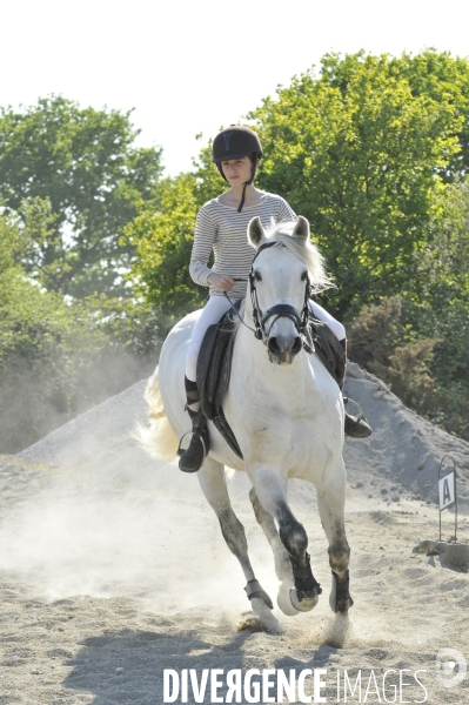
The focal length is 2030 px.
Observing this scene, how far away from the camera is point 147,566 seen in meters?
20.3

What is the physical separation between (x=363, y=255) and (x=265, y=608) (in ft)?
115

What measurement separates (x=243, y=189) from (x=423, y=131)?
3759 centimetres

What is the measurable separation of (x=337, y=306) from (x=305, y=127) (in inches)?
218

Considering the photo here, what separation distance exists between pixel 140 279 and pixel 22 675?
4898 cm

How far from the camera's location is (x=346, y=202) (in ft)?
164

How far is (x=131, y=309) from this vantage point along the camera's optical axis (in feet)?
193

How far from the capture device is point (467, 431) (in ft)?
137

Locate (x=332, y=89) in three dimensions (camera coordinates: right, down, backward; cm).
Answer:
(270, -728, -5628)

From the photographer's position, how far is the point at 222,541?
888 inches

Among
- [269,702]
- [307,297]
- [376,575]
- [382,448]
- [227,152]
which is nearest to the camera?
[269,702]

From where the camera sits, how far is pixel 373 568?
61.8 feet

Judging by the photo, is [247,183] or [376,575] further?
[376,575]

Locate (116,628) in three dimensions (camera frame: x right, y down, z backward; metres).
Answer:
(-0.84, 1.97, -14.55)

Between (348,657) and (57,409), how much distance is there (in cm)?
4530

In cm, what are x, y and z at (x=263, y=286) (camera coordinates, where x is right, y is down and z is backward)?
(18, -40, -1228)

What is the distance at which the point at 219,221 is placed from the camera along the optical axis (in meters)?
15.3

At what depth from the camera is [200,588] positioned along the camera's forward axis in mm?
18203

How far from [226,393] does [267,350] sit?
75.7 inches

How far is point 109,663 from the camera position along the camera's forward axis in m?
12.4

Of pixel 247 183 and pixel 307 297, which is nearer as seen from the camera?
pixel 307 297

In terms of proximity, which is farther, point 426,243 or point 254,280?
point 426,243

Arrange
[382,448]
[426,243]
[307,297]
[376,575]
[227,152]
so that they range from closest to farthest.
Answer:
1. [307,297]
2. [227,152]
3. [376,575]
4. [382,448]
5. [426,243]
